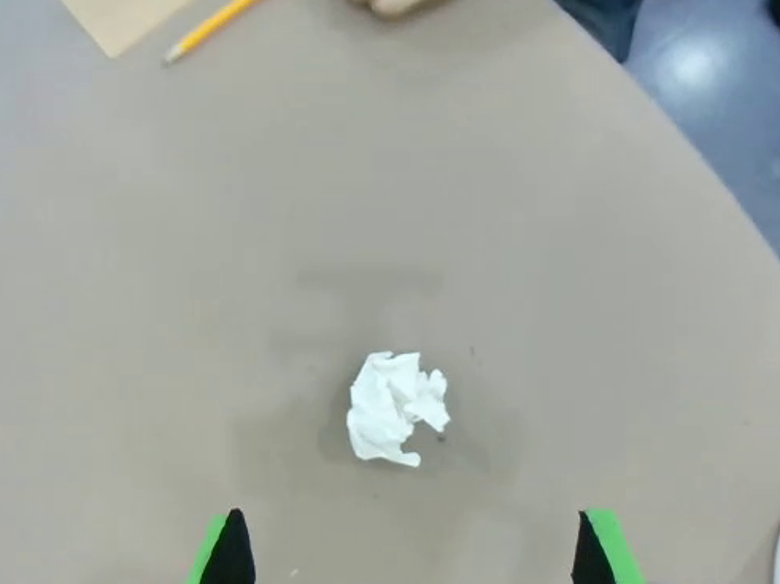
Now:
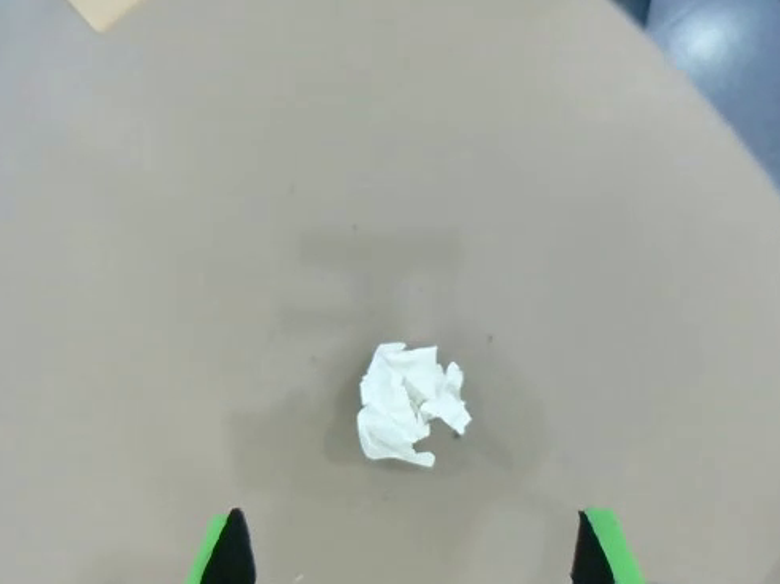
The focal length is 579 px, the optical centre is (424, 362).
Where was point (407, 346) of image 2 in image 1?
[393, 354]
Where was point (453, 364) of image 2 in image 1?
[437, 371]
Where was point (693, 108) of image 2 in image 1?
[665, 136]
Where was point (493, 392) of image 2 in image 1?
[475, 399]
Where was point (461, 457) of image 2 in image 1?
[442, 457]
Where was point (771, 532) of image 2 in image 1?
[742, 534]
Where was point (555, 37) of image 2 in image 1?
[535, 70]
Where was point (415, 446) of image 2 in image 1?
[402, 447]
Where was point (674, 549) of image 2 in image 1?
[648, 549]
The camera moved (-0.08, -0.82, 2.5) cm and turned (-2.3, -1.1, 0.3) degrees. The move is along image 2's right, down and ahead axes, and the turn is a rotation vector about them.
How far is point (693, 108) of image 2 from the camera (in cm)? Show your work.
Same point in image 1: (665, 136)
Lens distortion: too large to triangulate
Depth by eye: about 30.3 cm
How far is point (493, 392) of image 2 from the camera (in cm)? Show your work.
Same point in image 1: (475, 399)
Lens distortion: small
Without the rotation = (475, 399) rotated by (2.3, 1.1, -0.3) degrees = (486, 375)
Shift in y = 375 - 392 = -17 px
Pixels from centre = 375 - 362 = 13 px
Depth = (focal length * move down - pixels from centre * move ahead) / shift = (579 * (-0.82) - 13 * 2.5) / (-17) = (-474.78 - 32.5) / (-17) = -507.28 / (-17) = 29.8 cm
